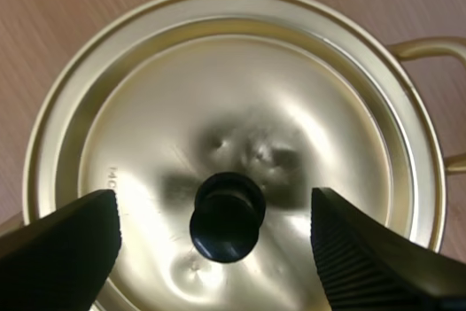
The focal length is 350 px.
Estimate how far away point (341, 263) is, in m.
0.089
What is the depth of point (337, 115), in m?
0.144
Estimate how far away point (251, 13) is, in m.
0.139
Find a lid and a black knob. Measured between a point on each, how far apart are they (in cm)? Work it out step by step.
Lid: pixel (252, 82), depth ≈ 14.5 cm
Black knob: pixel (229, 215), depth ≈ 11.8 cm
Difference across the image ≈ 4.8 cm
Depth difference = 14.5 - 11.8 = 2.7 cm
Distance = √(difference across the image² + depth difference²) = √(4.8² + 2.7²) = 5.5 cm
